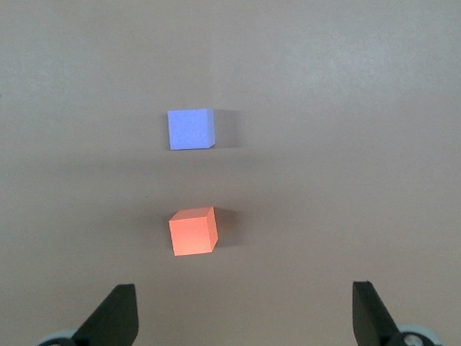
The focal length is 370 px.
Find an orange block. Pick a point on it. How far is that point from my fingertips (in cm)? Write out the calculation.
Where the fingertips would meet: at (245, 288), depth ≈ 16.4 cm
Orange block: at (194, 234), depth ≈ 58.6 cm
Forward = object depth - fingertip depth = 58.6 - 16.4 = 42.2 cm
Right of the fingertips ≈ -10.9 cm
Down from the fingertips ≈ 6.7 cm
Distance = sqrt(forward^2 + right^2 + down^2) = sqrt(42.2^2 + (-10.9)^2 + 6.7^2) = 44.1 cm
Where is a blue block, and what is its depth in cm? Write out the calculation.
Location: (189, 125)
Edges: (168, 130), (213, 128)
Apparent size = sqrt((213 - 168)^2 + (130 - 128)^2) = 45 px
Real size ≈ 7.0 cm
Depth = focal length * real size / apparent size = 370 * 7.0 / 45 = 57.6 cm
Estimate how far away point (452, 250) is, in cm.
64.0
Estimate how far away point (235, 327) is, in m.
0.681
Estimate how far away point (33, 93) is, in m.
0.626
